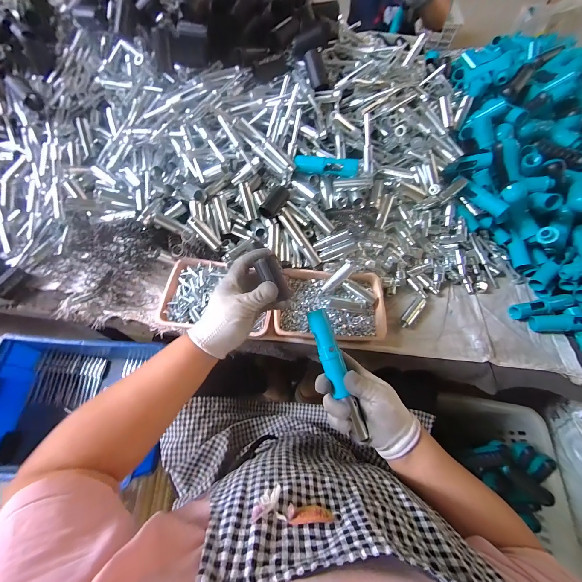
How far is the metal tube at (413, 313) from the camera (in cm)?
54.3
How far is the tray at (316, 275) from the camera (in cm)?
52.2
